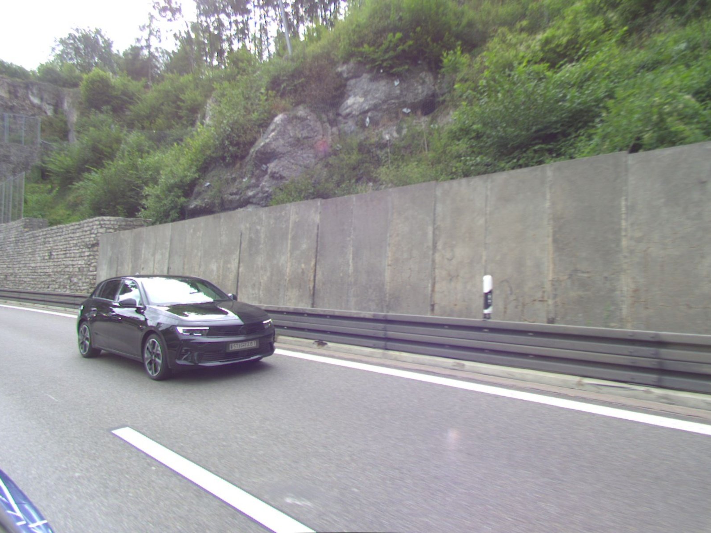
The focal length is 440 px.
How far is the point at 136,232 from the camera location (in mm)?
16268

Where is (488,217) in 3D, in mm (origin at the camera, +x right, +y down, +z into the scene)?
(2186, -776, 7297)

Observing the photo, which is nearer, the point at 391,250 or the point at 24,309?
the point at 391,250

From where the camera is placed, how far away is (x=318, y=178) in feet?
45.3

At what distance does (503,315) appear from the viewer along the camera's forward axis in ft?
22.5

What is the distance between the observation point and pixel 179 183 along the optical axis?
18.1 metres

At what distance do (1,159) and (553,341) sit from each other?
53.2 meters

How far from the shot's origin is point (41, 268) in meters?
23.2

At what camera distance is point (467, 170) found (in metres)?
11.7

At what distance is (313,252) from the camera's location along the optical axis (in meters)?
9.98

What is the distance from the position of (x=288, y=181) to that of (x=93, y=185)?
26.6 metres

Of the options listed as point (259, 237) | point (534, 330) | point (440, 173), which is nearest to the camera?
point (534, 330)

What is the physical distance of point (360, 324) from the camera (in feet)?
26.6

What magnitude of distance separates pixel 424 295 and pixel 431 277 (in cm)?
34

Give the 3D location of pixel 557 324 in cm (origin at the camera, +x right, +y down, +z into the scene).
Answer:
(288, 81, 633)

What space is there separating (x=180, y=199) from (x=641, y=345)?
15932 mm

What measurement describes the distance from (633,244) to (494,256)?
1912 millimetres

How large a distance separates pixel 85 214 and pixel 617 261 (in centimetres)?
3660

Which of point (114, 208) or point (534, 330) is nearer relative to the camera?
point (534, 330)

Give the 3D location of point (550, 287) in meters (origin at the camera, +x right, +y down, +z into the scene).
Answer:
(2.87, 0.30, 6.52)

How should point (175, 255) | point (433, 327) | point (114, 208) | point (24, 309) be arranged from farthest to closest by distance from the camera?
1. point (114, 208)
2. point (24, 309)
3. point (175, 255)
4. point (433, 327)

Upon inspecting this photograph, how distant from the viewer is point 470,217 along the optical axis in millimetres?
7508

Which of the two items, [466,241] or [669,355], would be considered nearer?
[669,355]
